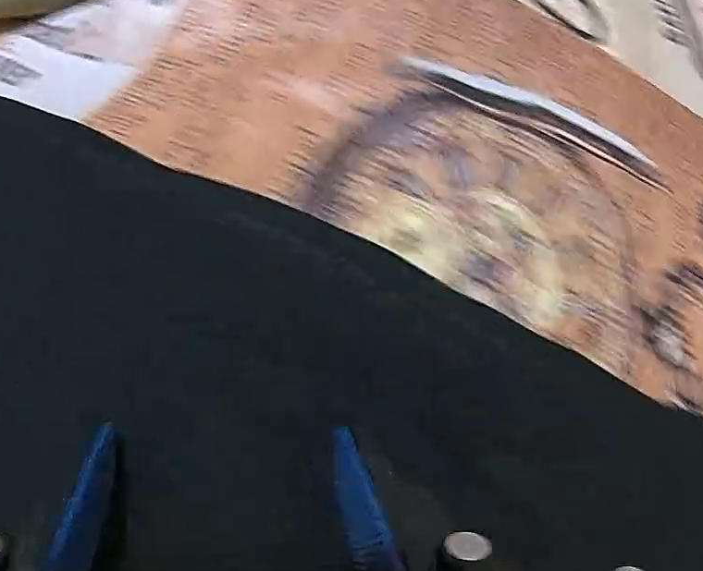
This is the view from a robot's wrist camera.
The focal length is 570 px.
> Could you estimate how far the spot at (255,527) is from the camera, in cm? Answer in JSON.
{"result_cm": 10.9}
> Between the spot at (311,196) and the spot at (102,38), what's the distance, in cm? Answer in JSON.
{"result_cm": 12.7}
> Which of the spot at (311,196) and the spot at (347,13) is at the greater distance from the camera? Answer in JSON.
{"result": "spot at (347,13)"}
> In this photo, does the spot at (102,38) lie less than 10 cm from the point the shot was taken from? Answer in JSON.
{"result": false}
